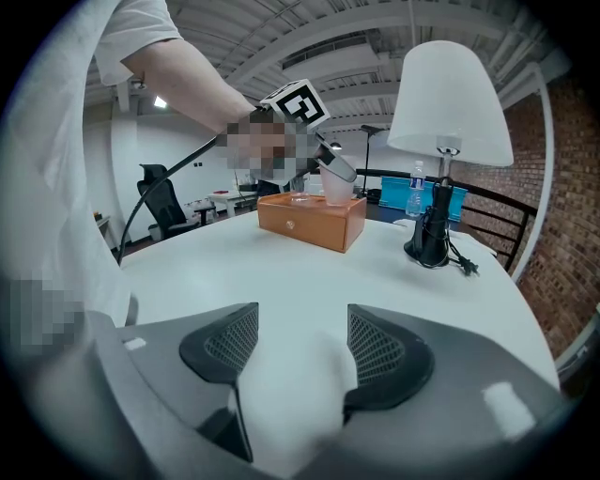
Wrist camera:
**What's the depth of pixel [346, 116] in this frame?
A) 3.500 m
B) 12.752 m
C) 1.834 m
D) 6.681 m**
A

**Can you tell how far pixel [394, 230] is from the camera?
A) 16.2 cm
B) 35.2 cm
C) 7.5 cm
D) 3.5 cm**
B

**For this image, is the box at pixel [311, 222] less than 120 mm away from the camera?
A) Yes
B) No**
B

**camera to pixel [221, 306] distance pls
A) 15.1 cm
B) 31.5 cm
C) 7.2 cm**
A

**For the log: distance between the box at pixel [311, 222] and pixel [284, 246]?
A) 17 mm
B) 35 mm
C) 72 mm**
C

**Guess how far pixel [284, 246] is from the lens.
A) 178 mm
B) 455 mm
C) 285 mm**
C

